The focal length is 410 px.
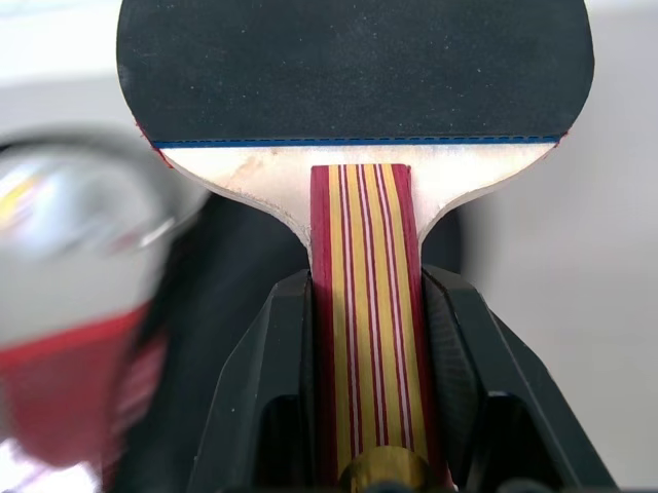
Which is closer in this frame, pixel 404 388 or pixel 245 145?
pixel 404 388

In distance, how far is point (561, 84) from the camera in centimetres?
11.6

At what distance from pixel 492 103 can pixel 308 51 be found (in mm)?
55

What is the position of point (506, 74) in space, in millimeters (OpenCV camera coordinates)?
(53, -50, 117)

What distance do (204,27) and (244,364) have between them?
0.102 meters

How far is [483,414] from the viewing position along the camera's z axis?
0.197 ft

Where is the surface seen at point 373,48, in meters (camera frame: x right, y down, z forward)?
(0.015, -0.058, 0.118)

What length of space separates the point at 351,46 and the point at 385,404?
0.098m

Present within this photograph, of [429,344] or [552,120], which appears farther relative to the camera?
[552,120]

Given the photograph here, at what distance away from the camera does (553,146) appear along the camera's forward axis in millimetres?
113

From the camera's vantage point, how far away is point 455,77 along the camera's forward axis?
0.117 metres

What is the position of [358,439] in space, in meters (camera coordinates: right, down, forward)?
(0.006, 0.035, 0.073)

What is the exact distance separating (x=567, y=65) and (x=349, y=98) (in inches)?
2.53

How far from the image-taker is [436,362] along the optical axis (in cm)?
7.7

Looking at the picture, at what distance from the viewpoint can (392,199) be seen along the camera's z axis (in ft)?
0.325

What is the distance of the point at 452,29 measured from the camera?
119 mm

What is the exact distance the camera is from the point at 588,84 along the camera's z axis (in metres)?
0.116

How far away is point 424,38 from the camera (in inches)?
4.66

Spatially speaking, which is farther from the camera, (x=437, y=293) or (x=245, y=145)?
(x=245, y=145)

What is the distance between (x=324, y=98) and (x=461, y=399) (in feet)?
0.284

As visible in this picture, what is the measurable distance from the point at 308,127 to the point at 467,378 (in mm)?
78
